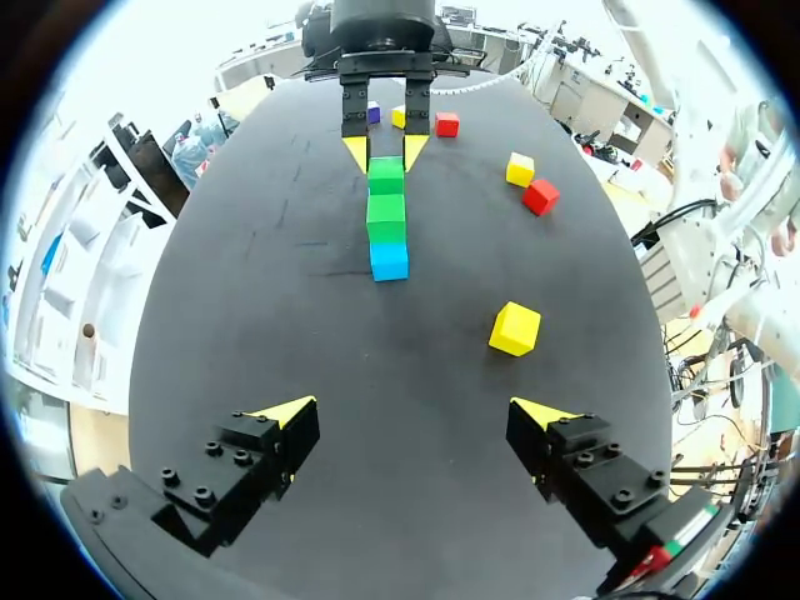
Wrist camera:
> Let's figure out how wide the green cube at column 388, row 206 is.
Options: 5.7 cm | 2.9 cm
2.9 cm
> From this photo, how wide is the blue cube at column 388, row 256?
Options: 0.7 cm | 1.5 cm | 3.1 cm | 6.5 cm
3.1 cm
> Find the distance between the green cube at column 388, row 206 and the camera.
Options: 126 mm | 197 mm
197 mm
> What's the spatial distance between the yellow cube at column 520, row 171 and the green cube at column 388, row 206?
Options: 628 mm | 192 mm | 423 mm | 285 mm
192 mm
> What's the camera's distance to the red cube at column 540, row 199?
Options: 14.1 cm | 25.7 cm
25.7 cm
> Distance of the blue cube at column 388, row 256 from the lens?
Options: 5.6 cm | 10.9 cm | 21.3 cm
21.3 cm
